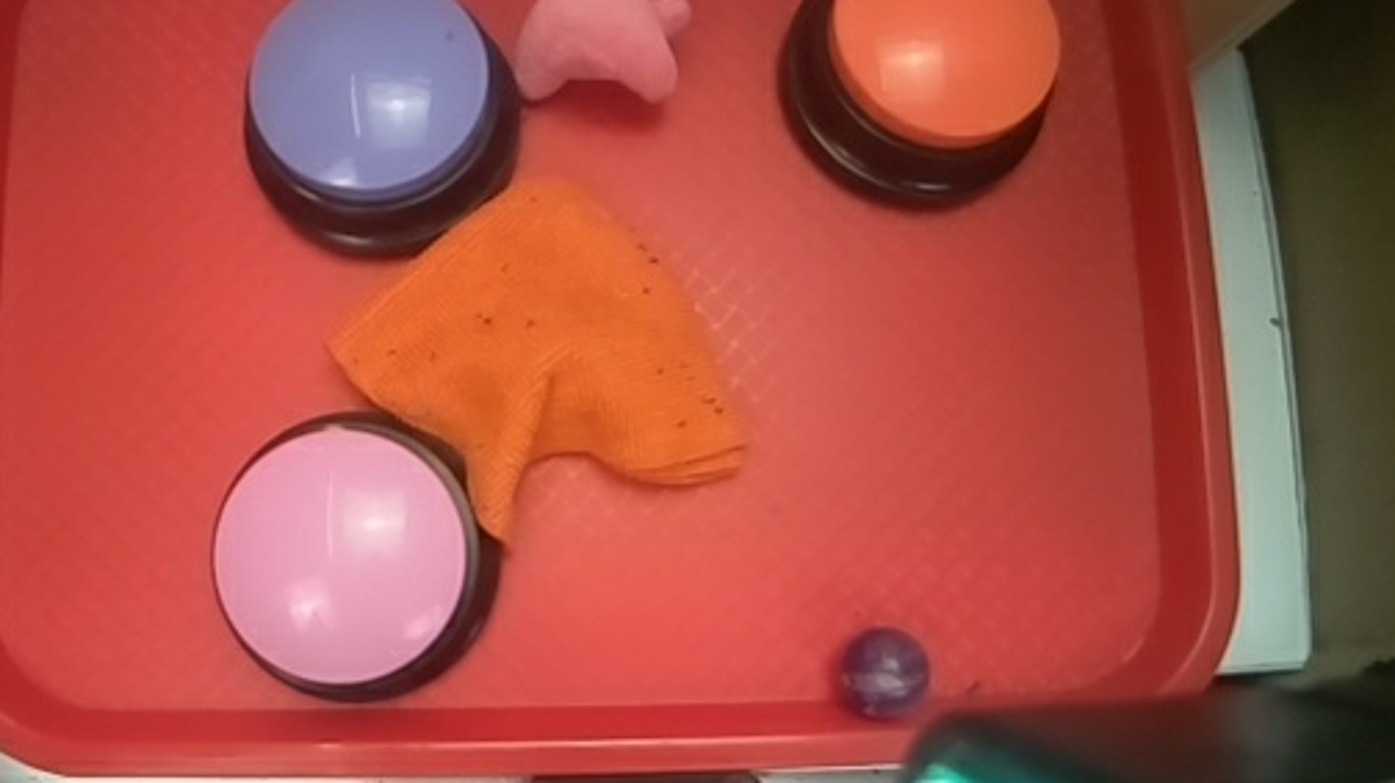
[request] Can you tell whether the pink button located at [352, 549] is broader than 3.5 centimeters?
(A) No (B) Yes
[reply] B
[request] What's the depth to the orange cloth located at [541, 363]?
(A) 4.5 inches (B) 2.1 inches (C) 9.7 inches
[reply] C
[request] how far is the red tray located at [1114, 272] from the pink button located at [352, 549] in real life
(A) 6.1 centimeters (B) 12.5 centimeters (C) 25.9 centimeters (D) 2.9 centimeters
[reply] C
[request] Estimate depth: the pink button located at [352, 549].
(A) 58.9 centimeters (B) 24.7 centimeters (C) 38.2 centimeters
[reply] B
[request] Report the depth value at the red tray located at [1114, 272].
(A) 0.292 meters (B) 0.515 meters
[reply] A
